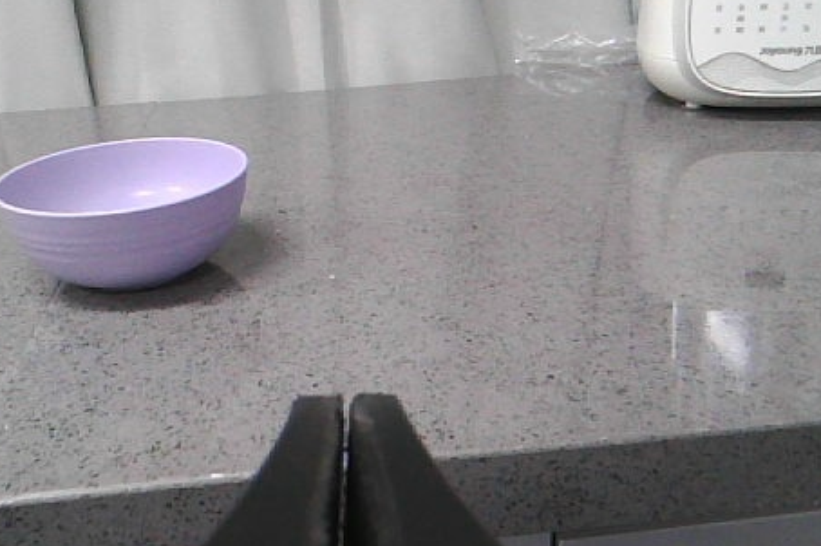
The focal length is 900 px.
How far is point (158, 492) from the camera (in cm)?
32.3
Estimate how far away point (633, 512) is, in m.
0.34
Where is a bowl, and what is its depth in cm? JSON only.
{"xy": [125, 212], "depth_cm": 42.1}
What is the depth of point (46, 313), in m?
0.46
